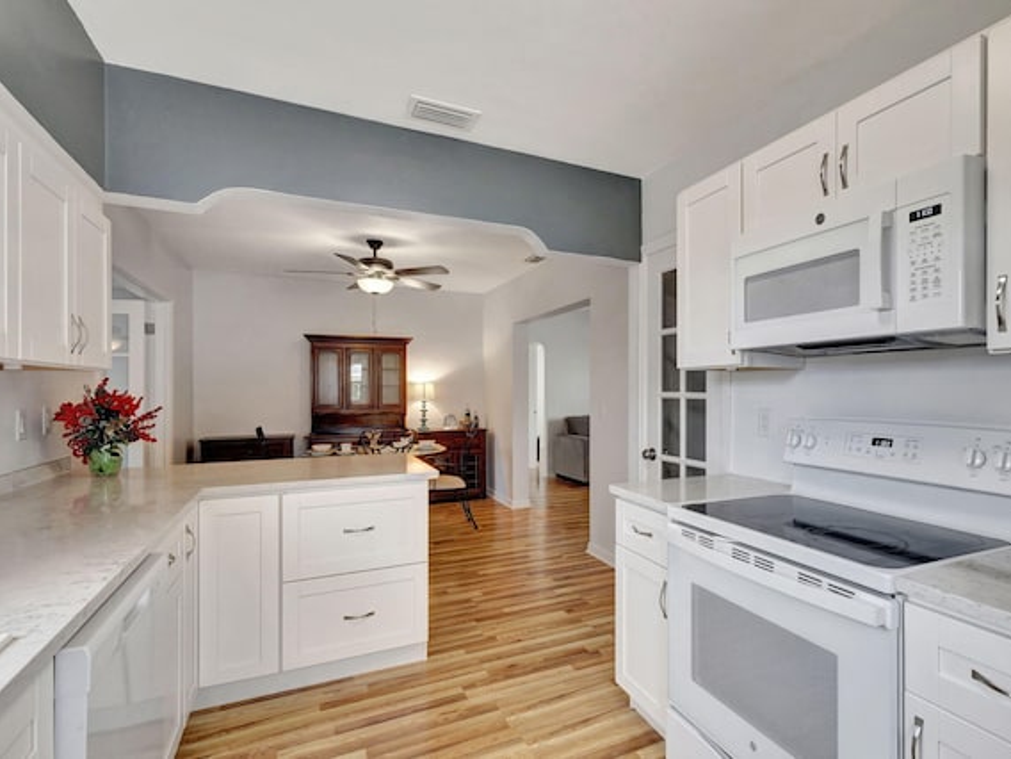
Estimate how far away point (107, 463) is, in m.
2.311
